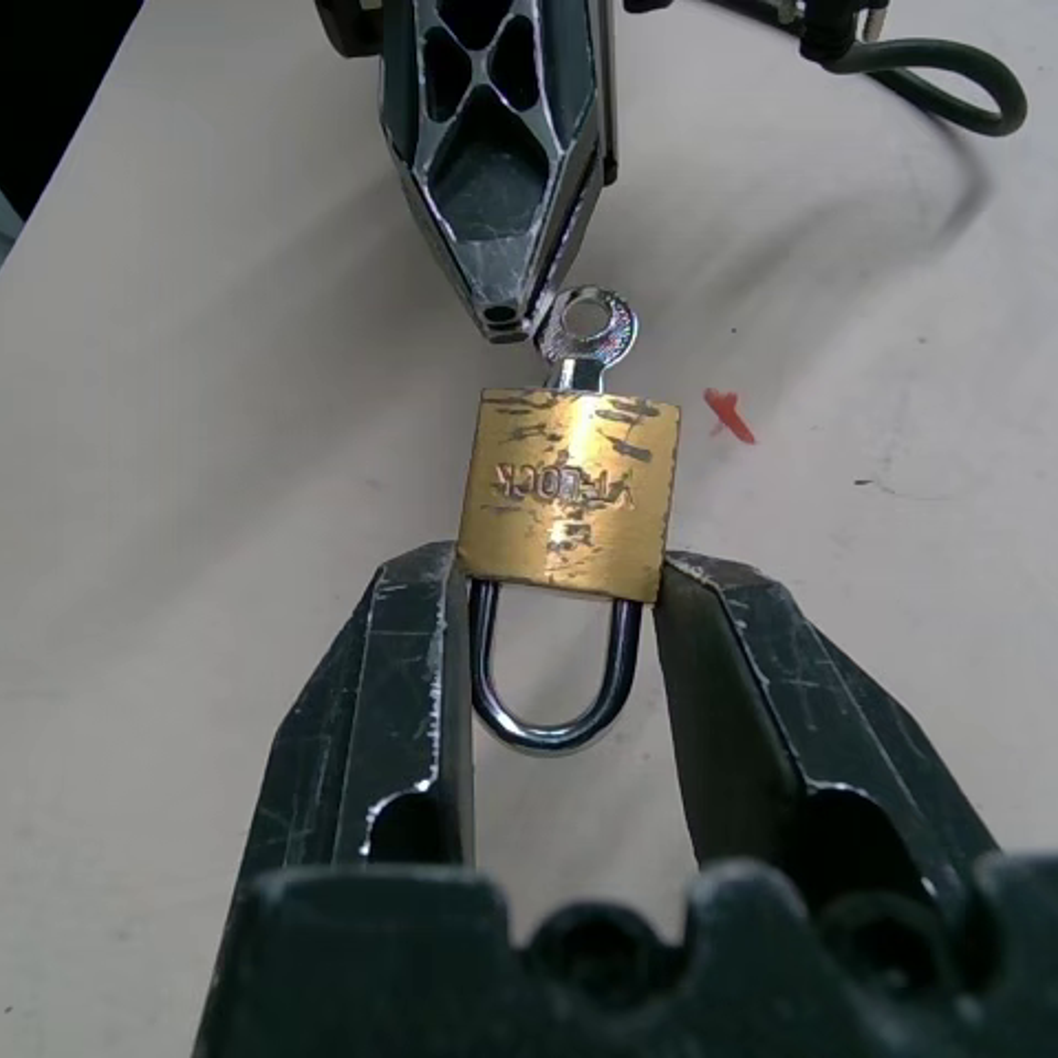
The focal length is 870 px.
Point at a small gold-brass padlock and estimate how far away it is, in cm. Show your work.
Position in the image: (567, 497)
Edge pixels: (469, 475), (670, 504)
Size in pixels = √((670 − 469)² + (504 − 475)²) = 203 px
Actual size ≈ 2.5 cm
Depth = focal length × actual size ÷ size in pixels = 870 × 2.5 ÷ 203 = 10.7 cm
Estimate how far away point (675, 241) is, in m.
0.217
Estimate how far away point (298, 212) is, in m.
0.221
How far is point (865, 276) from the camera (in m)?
0.218
